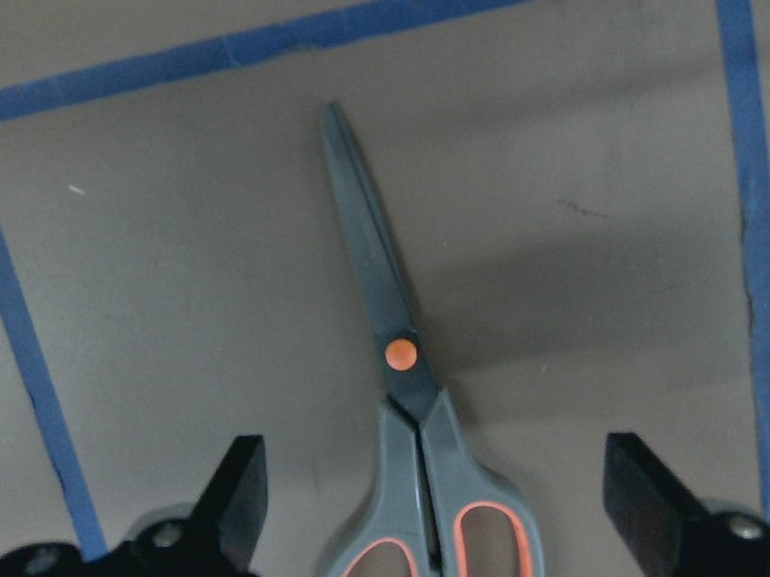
Operator: Robot, how far are your fingertips from the scissors?
1) 3.1 inches 2) 1.0 inches 3) 1.8 inches
Robot: 2
